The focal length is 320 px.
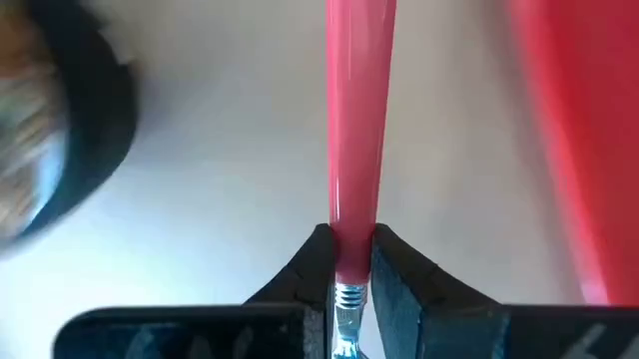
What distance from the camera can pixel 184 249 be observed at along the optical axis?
0.177 metres

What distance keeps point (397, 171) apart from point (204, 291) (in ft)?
0.420

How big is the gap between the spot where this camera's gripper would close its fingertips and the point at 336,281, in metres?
0.016

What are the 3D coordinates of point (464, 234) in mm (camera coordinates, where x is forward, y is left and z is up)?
(162, -72, -26)

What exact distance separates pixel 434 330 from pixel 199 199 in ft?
0.455

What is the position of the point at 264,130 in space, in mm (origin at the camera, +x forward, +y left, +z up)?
(152, 27, 25)

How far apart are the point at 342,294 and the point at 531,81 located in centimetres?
11.7

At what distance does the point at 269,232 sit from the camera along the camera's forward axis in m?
0.170

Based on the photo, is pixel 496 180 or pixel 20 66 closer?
pixel 20 66

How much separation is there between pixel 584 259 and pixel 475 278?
0.167 ft

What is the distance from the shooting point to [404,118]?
0.477ft

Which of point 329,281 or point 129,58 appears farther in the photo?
point 129,58

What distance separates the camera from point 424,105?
5.62 inches

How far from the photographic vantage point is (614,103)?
0.434 feet

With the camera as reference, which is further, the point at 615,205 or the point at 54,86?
the point at 615,205

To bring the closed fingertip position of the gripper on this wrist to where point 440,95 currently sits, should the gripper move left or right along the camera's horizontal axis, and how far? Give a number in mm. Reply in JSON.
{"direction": "right", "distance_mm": 42}

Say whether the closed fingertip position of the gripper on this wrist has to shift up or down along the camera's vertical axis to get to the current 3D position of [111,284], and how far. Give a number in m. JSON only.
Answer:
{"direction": "down", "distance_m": 0.041}

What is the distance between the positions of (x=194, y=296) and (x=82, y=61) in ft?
0.442

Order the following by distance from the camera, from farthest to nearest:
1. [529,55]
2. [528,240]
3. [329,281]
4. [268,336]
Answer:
1. [528,240]
2. [529,55]
3. [329,281]
4. [268,336]

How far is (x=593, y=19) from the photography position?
0.406 feet

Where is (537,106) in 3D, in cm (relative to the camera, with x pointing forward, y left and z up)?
(13.7, -9.2, 3.3)

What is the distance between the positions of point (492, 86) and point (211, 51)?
0.124m

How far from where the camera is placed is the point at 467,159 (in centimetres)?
15.0

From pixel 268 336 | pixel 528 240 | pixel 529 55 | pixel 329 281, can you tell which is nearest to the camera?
pixel 268 336

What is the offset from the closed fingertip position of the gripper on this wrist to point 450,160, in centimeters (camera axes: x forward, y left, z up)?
(4.1, -5.0, 3.0)

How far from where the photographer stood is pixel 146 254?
0.178 m

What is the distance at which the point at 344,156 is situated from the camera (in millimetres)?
86
